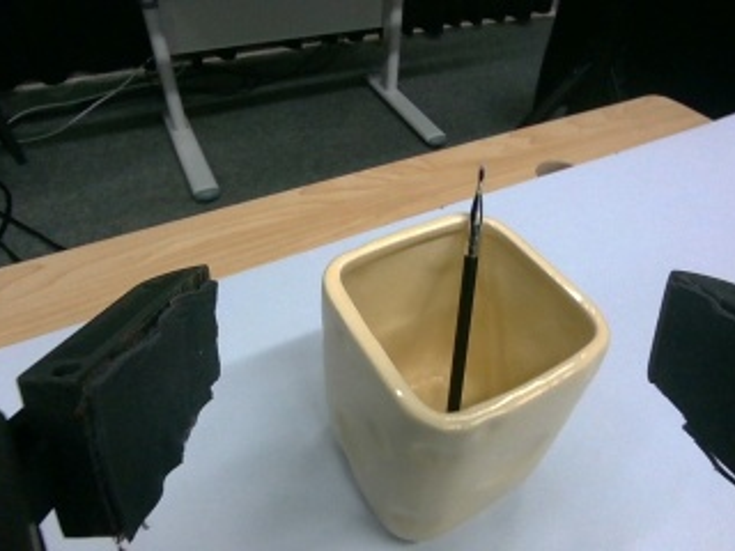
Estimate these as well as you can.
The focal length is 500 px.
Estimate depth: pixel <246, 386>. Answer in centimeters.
27.5 centimeters.
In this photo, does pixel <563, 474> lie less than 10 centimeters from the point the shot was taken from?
No.
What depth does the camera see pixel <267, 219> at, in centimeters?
40.6 centimeters.
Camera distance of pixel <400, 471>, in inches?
6.7 inches.
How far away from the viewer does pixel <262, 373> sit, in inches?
11.1 inches.
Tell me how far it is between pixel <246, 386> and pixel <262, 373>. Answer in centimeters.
1.2 centimeters.
